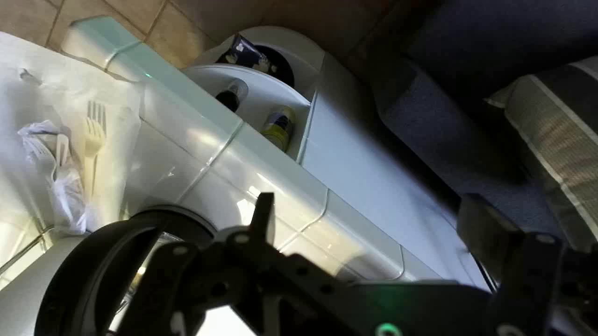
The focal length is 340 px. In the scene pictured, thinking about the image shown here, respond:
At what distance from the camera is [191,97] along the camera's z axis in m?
0.411

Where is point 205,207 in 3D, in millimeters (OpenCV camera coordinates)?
(-132, 53, 474)

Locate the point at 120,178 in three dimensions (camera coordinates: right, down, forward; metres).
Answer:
(-0.241, 0.012, 0.457)

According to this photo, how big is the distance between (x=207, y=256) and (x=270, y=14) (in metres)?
1.251

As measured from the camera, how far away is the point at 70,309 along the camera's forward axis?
0.279 metres

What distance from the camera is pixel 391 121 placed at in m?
0.702

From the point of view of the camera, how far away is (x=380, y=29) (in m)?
1.184

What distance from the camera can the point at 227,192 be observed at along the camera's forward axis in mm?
457

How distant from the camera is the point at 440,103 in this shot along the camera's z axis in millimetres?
686

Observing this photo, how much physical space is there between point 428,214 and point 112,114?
643 mm

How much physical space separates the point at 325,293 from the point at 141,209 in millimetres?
465

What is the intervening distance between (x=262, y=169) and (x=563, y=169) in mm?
556

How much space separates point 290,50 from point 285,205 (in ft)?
2.039

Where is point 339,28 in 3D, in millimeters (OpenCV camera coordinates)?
(134, -495, 1205)

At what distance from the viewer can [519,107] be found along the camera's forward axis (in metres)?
0.746

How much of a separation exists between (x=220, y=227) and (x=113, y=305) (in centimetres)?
18.0

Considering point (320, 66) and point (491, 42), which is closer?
point (491, 42)

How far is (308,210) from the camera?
45.3cm

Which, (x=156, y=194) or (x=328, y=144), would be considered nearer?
(x=156, y=194)

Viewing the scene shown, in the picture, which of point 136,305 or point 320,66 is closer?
point 136,305

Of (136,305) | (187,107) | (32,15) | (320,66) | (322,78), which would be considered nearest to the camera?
(136,305)

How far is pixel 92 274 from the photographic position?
298 mm

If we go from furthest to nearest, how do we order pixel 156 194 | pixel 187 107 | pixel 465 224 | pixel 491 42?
1. pixel 491 42
2. pixel 156 194
3. pixel 187 107
4. pixel 465 224
